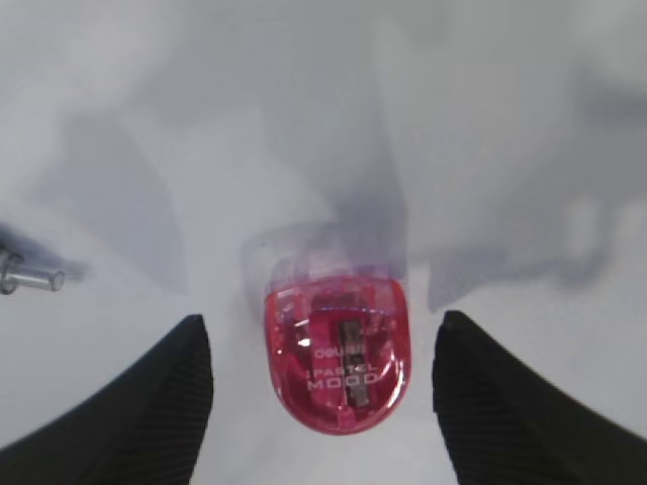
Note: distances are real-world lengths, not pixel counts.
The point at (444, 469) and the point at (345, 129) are 4.4 inches apart.
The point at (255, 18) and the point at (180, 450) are 3.7 inches apart.
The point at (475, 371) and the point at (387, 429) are 2.7 inches apart.
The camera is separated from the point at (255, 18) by 4.5 inches.
